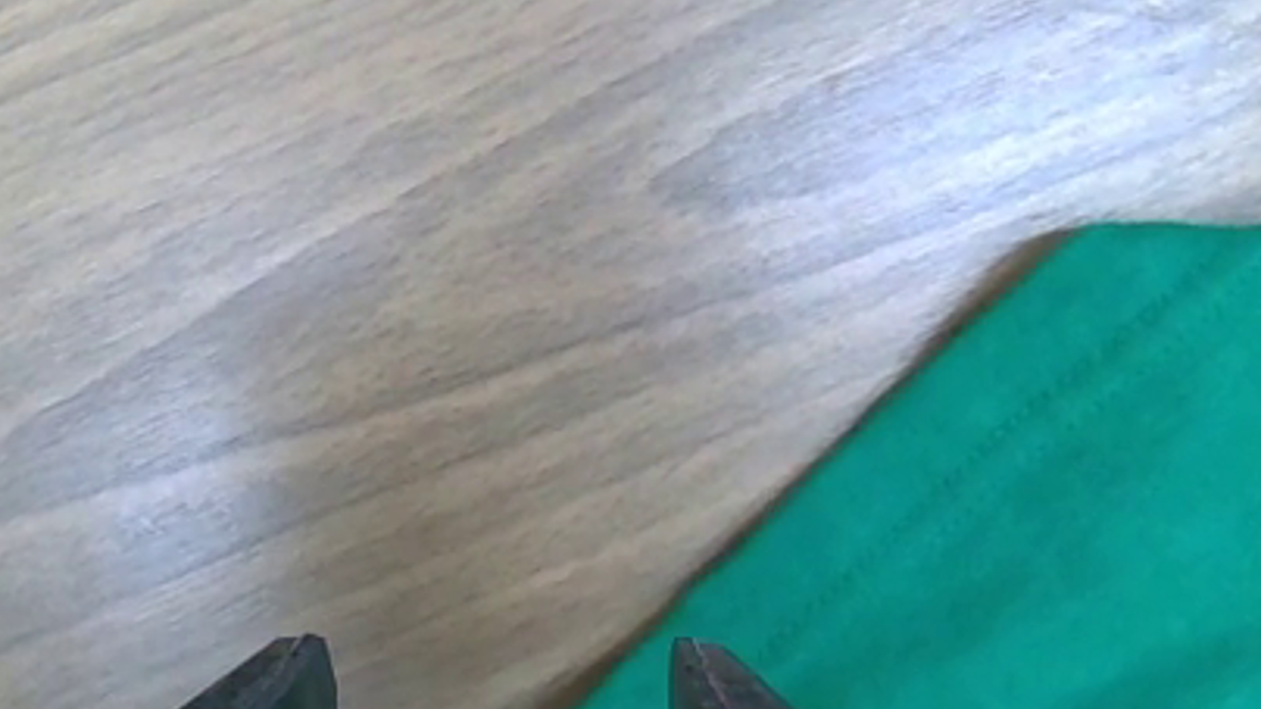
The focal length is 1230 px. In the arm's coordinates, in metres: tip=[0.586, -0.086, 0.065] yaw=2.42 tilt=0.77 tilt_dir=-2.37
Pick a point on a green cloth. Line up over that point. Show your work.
Green cloth: at (1156, 582)
Where the gripper would land: (489, 607)
Offset right in the image ≈ 0.102 m
Offset up in the image ≈ 0.002 m
Image right, in the arm's axes = (cos(yaw), sin(yaw)) = (cos(2.42), sin(2.42)) = (-0.751, 0.661)
Image up, in the arm's axes = (-sin(yaw), cos(yaw)) = (-0.661, -0.751)
Move = offset right * image right + offset up * image up = 0.102 * (-0.751, 0.661) + 0.002 * (-0.661, -0.751) = (-0.078, 0.066) m
Goal = tip + move = (0.586, -0.086) + (-0.078, 0.066) = (0.508, -0.020) m
Distance to move = sqrt((-0.078)^2 + 0.066^2) = 0.102 m
Lined up to begin with (within 0.02 m)? 0.102 >= 0.02, so no
